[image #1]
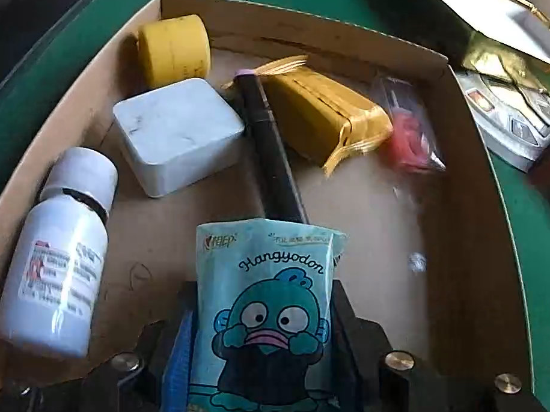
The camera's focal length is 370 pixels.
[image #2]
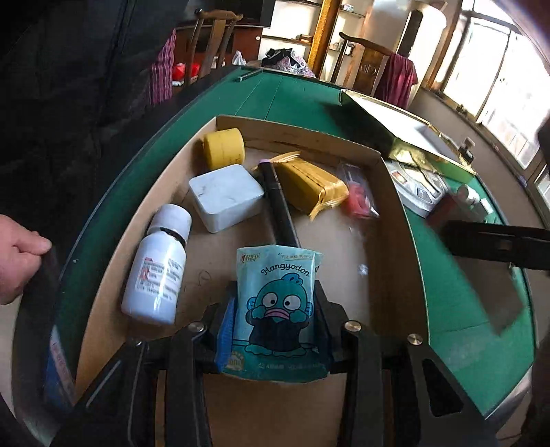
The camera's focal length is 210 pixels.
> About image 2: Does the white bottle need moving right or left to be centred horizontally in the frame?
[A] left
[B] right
[B] right
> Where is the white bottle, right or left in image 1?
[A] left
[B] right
[A] left
